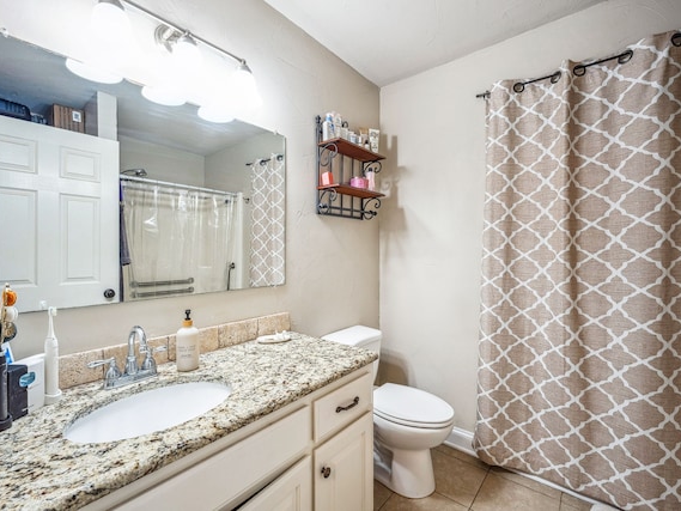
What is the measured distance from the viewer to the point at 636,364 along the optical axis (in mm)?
1382

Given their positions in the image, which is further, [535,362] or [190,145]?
[535,362]

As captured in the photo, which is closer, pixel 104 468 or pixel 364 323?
pixel 104 468

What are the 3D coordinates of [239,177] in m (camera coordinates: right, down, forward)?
(-0.45, -0.35, 1.41)

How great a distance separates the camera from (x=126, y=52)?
105 cm

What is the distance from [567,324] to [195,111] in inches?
76.4

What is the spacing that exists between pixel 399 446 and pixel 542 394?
78cm

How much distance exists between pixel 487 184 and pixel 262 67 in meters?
1.32

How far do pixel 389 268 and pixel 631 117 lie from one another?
1452 mm

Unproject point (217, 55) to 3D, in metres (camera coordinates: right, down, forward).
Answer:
(-0.52, -0.84, 1.31)

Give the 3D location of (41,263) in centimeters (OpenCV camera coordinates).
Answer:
(-86, 2, 89)

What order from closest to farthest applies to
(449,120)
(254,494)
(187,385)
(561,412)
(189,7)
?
1. (254,494)
2. (187,385)
3. (189,7)
4. (561,412)
5. (449,120)

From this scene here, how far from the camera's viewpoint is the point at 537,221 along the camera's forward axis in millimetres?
1615

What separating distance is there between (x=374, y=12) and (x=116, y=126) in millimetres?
1314

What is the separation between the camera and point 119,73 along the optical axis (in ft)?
3.44

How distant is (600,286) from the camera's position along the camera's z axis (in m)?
1.48

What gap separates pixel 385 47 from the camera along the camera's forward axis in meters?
1.83

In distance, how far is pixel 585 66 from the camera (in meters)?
1.51

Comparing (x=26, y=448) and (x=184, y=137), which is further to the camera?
(x=184, y=137)

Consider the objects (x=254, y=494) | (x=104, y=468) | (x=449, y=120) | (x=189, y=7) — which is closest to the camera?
(x=104, y=468)

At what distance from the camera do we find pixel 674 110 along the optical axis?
132cm

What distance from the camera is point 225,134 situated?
4.44 feet

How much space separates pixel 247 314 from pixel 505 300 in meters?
1.36
